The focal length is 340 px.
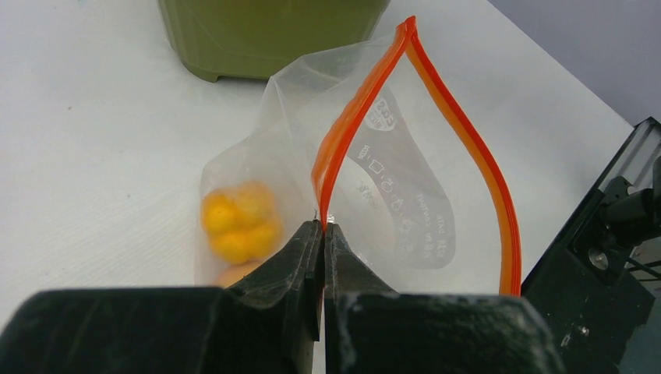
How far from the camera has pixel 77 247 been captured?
30.5 cm

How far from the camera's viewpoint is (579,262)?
17.29 inches

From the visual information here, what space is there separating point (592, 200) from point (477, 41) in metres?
0.332

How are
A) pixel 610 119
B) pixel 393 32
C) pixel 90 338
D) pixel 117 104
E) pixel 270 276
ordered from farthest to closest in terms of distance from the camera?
pixel 610 119
pixel 393 32
pixel 117 104
pixel 270 276
pixel 90 338

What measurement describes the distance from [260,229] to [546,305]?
348 millimetres

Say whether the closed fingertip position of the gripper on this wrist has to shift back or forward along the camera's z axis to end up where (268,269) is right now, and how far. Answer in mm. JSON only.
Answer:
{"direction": "back", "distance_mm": 58}

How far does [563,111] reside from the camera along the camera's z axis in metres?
0.584

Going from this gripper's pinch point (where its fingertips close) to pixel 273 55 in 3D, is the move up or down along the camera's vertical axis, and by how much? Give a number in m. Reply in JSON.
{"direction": "up", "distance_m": 0.170}

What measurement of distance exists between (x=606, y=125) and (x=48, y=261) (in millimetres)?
819

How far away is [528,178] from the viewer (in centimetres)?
49.0

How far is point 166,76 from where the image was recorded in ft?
1.348

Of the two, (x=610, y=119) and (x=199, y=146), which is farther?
(x=610, y=119)

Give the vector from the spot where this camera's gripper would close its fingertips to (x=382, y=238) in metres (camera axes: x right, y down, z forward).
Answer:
(0.057, 0.036, 0.226)

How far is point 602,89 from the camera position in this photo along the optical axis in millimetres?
655

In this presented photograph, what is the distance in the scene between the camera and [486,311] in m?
0.033

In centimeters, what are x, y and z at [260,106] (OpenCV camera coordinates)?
(-9.2, -10.5, 42.1)

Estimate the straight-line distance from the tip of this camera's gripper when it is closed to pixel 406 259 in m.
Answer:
0.248

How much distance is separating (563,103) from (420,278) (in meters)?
0.457

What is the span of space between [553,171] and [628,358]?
0.255 m

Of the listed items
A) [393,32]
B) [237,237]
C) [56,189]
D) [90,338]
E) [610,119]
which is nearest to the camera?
[90,338]

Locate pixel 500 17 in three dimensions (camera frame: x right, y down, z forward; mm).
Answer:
(330, -348, 670)

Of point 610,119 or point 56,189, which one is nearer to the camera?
point 56,189

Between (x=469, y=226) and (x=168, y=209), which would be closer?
(x=168, y=209)

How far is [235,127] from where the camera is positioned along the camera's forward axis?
0.403m

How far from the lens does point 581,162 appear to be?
0.536 metres

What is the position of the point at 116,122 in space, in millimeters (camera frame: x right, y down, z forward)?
(-240, -75, 368)

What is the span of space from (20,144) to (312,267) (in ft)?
1.271
